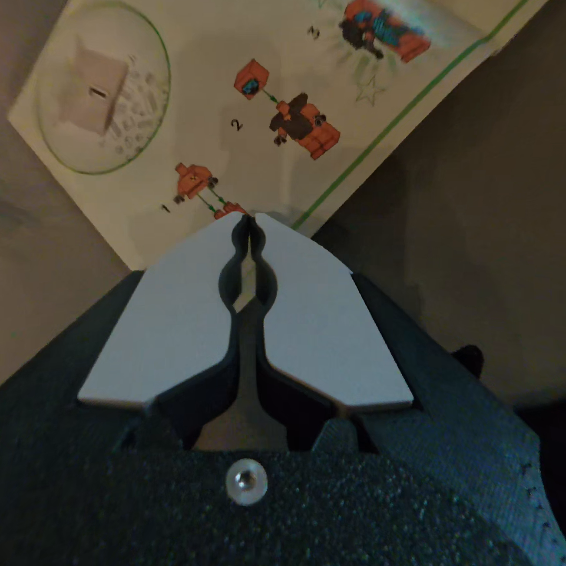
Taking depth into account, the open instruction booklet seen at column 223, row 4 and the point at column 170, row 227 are 10.5 centimetres apart.
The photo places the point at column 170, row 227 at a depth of 16.1 centimetres.
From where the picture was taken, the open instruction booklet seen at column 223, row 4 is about 14.3 centimetres away.
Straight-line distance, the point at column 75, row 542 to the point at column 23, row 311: 16.8 centimetres.
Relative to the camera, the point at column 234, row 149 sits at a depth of 15.1 centimetres.
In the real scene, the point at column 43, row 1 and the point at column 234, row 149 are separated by 17.1 centimetres, point to point.
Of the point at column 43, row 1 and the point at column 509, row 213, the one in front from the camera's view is the point at column 509, row 213.
